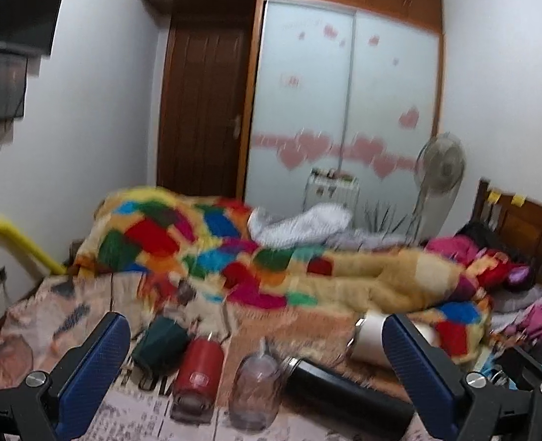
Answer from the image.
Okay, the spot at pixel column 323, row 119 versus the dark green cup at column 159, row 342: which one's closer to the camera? dark green cup at column 159, row 342
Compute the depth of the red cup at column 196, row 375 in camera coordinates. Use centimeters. 35.4
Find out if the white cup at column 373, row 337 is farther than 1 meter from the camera no
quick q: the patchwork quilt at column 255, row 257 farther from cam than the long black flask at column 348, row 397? yes
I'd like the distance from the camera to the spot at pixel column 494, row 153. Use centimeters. 144.6
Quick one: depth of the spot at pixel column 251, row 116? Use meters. 2.172
